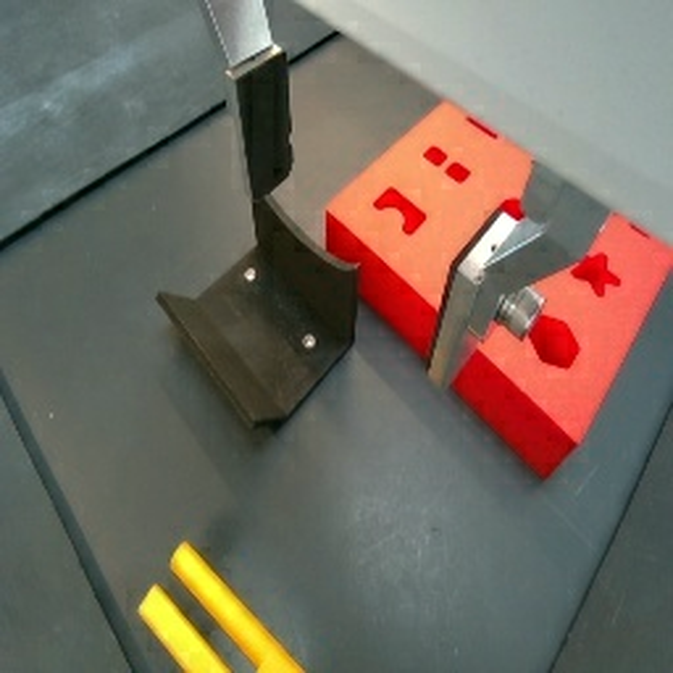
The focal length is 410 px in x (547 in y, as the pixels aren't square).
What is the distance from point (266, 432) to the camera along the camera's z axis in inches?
12.35

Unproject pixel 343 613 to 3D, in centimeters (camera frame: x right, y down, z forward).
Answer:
(0.9, 13.3, 26.1)

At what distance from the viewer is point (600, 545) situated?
0.281 m

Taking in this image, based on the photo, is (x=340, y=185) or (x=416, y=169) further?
(x=340, y=185)

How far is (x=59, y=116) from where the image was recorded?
406 millimetres

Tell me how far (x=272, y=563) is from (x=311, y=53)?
486 mm

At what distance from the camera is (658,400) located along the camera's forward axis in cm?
32.9

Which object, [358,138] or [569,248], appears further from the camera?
[358,138]

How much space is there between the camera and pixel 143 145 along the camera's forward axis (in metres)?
0.445

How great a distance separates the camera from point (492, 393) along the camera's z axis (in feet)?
0.976

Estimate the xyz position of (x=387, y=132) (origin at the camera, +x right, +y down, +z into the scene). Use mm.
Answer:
(69, -178, 476)

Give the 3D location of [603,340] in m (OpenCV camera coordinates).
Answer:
(0.198, 0.002, 0.294)

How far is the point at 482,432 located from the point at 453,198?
15.1 cm

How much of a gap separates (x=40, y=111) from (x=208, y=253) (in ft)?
0.652

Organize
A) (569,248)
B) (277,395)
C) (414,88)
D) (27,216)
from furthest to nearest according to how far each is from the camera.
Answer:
1. (414,88)
2. (27,216)
3. (277,395)
4. (569,248)

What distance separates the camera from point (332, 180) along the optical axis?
1.441 feet

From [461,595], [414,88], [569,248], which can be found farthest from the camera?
[414,88]

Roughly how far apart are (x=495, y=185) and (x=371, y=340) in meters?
0.153

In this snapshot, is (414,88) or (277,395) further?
(414,88)

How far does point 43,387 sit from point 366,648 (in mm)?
288

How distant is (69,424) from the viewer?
314 millimetres

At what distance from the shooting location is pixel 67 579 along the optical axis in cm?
25.2

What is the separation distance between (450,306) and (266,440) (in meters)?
0.223
